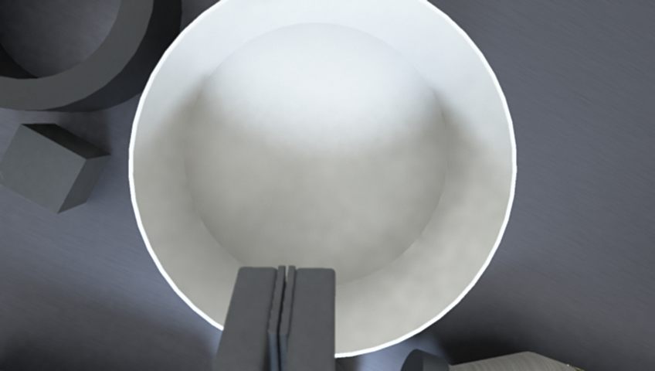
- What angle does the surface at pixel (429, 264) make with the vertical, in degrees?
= 2
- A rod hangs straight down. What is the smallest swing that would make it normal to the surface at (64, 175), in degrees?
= 0
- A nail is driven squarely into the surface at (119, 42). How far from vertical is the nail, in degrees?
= 0
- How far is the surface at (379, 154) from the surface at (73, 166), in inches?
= 5.3
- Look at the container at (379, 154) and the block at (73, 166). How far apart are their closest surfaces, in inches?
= 1.3
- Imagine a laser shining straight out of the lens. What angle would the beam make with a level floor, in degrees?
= 82
